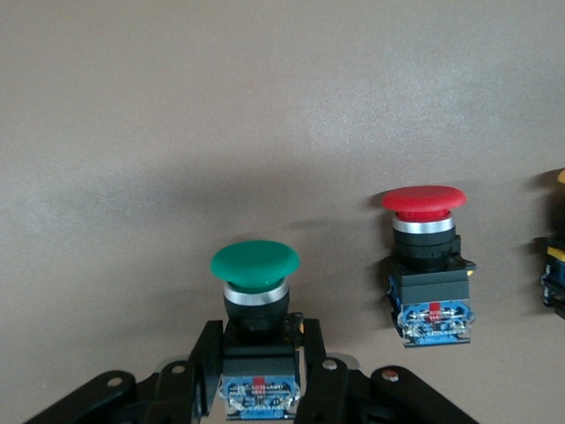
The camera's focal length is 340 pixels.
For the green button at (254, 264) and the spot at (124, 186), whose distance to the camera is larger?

spot at (124, 186)

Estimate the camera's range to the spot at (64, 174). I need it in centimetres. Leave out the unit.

20

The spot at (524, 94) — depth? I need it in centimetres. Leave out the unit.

17

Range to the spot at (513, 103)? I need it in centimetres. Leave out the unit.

17

